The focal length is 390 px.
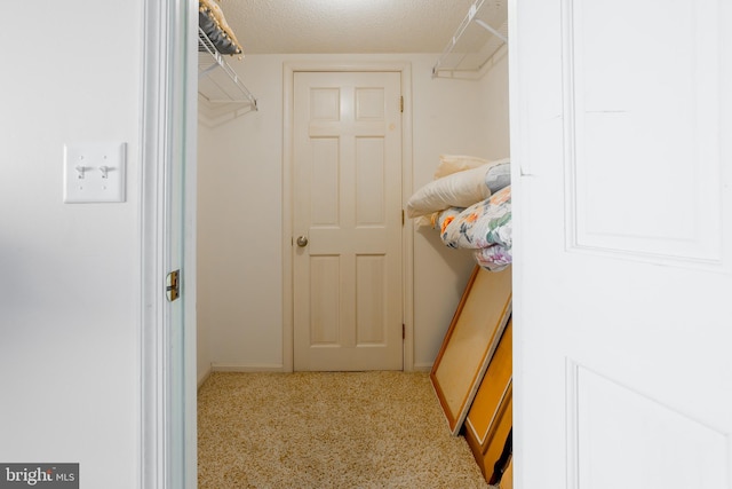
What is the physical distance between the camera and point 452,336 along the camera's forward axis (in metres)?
2.52

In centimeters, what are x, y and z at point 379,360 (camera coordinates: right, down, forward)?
(9, 81, 277)

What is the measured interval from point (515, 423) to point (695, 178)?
551 millimetres

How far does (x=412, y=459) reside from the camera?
67.4 inches

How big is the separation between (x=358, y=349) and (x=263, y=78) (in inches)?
78.3

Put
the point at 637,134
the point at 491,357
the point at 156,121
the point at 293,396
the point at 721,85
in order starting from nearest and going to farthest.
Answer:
the point at 721,85
the point at 637,134
the point at 156,121
the point at 491,357
the point at 293,396

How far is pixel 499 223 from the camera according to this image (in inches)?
47.0

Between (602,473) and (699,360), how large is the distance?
258 mm

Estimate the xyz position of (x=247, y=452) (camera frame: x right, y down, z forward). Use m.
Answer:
(-0.53, 0.93, 1.76)

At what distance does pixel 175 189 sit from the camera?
0.77 metres

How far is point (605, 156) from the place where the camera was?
1.83 feet

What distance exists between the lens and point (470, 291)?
253cm

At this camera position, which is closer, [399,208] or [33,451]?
[33,451]

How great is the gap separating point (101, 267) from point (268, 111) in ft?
7.15

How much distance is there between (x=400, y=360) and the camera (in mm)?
2762

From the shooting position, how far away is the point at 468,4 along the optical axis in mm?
2154

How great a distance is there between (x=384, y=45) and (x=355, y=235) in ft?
4.19

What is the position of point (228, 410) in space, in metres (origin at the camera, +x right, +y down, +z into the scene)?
(-0.76, 0.91, 2.16)

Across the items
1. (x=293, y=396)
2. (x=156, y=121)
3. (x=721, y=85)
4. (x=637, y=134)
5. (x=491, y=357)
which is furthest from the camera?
(x=293, y=396)

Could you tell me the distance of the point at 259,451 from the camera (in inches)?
69.9

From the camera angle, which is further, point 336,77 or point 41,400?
point 336,77

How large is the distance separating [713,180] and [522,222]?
320mm

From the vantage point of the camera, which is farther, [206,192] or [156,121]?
[206,192]
